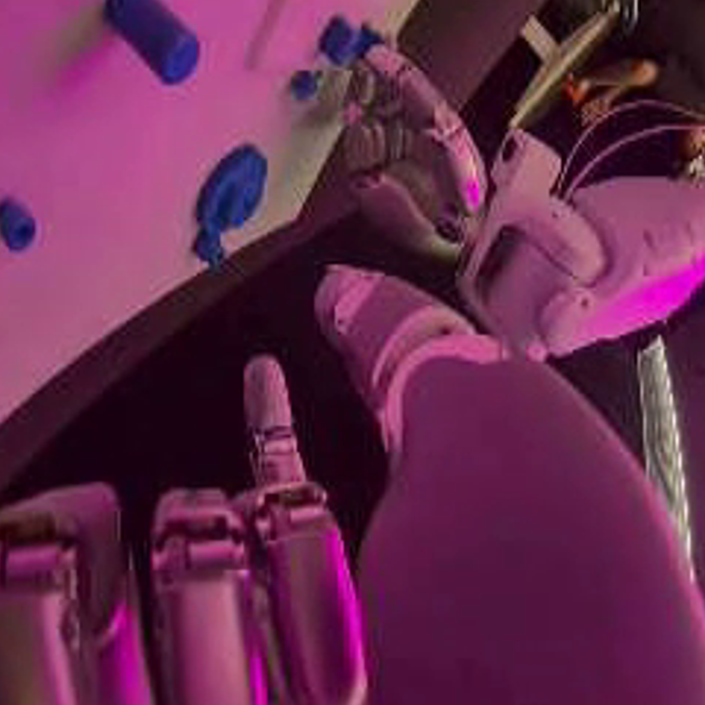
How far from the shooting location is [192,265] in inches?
12.60

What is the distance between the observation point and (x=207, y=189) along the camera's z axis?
0.846 feet

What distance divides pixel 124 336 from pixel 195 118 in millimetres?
159

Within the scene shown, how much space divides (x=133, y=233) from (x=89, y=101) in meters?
0.095

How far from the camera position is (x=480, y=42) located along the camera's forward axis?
1.651 feet

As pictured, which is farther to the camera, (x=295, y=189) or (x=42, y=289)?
(x=295, y=189)

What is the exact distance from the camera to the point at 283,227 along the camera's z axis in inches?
17.78

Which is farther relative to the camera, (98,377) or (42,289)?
(98,377)

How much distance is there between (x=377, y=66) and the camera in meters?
0.263

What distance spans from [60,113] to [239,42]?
100 millimetres

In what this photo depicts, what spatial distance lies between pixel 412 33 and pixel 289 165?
6.16 inches

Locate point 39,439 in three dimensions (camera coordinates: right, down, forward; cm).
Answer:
(-25.0, 4.3, 25.8)

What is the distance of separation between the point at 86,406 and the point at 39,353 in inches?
4.65

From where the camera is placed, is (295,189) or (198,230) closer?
(198,230)

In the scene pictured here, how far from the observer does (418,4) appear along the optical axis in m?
0.305

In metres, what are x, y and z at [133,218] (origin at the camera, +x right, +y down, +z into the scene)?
(-0.128, -0.067, 0.214)

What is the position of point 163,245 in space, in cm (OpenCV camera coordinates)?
(-13.2, -6.4, 26.2)

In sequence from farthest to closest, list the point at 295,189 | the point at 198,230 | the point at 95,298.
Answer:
the point at 295,189 → the point at 198,230 → the point at 95,298

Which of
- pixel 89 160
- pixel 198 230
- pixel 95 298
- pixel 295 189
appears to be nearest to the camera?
pixel 89 160

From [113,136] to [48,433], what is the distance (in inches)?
8.39

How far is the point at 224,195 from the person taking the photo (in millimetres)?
272

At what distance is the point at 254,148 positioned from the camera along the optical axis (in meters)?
0.276

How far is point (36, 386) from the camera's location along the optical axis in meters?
0.212
